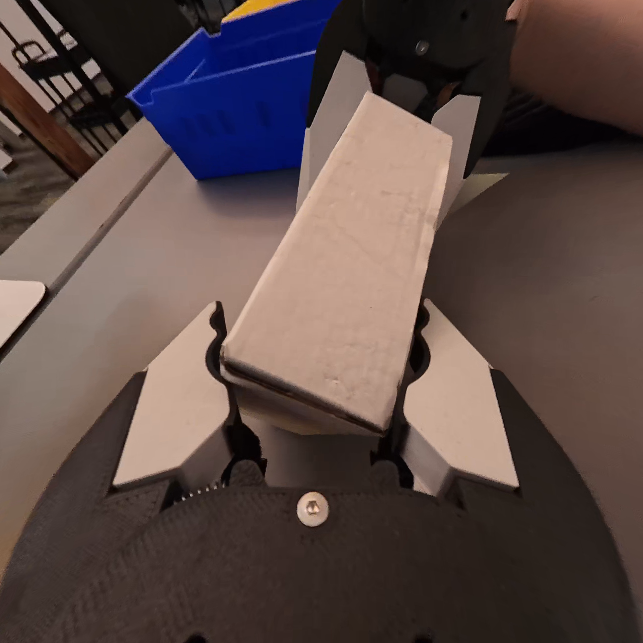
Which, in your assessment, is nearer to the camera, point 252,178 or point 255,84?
point 255,84

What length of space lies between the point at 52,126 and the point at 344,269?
3244mm

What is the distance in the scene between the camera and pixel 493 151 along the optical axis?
0.867 feet

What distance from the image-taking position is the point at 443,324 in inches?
4.24

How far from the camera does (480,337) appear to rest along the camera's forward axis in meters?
0.179

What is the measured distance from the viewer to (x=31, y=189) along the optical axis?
246.2cm

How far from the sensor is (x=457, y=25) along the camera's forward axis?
0.137 meters

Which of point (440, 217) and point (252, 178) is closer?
point (440, 217)

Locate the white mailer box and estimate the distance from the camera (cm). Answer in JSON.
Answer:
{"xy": [342, 264], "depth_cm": 9.1}

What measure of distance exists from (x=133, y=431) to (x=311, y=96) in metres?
0.180

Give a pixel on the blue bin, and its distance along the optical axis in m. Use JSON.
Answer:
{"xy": [236, 115], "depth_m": 0.285}

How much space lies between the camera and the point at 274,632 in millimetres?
38

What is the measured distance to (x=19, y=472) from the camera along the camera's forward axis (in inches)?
7.86

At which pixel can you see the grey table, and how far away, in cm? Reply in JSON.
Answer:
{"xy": [146, 264], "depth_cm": 29.9}

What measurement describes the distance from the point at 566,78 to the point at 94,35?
928 mm

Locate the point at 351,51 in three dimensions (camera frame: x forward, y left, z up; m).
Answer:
(0.145, -0.016, 0.145)

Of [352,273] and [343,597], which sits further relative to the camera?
[352,273]

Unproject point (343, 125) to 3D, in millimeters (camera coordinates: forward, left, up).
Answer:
(155, -12, 112)

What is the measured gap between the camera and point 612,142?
0.793 ft

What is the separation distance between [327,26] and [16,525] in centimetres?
35.8
